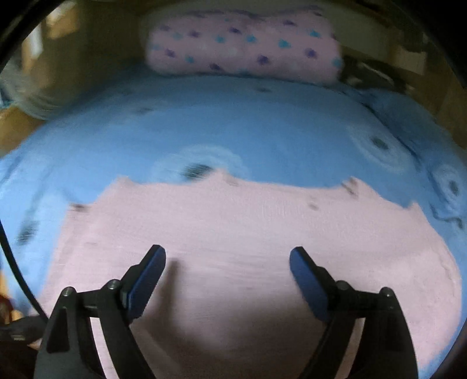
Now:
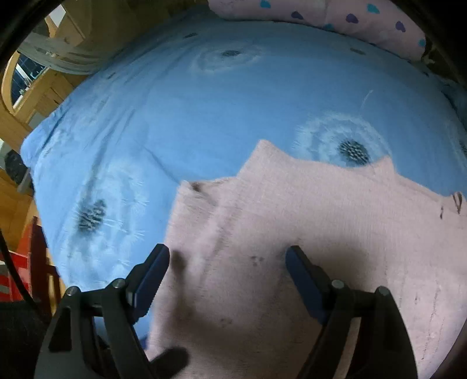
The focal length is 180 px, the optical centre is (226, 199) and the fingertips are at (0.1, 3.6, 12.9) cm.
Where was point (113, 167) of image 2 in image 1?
[45, 199]
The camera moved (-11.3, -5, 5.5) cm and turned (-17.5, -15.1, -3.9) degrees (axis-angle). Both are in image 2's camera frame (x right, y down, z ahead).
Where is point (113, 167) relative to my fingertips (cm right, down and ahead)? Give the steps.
Match in image 1: (45, 199)
Lens distortion: too large to triangulate
Depth ≈ 21.5 cm
Right of the camera ≈ -15.9 cm
Down from the camera ≈ -4.5 cm
From the fingertips = (right, down, depth) − fingertips = (-15.9, -4.5, 21.5) − (0.1, 3.6, 12.9) = (-16.0, -8.1, 8.6) cm
Is that point where the fingertips would close? no
